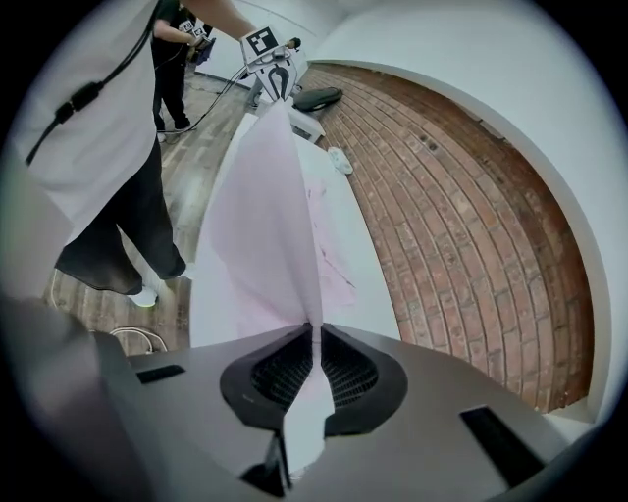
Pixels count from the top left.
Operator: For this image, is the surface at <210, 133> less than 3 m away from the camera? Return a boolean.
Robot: True
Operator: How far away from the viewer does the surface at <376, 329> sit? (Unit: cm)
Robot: Somewhere near 41.5 cm.
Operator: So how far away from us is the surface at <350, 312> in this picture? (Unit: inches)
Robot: Its depth is about 14.7 in.
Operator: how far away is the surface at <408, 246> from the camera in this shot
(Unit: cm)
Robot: Close to 54.1 cm.
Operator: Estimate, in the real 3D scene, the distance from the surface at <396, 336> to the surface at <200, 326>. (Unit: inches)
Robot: Looks like 23.7 in.
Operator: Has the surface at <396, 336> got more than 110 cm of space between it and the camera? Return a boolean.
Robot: False
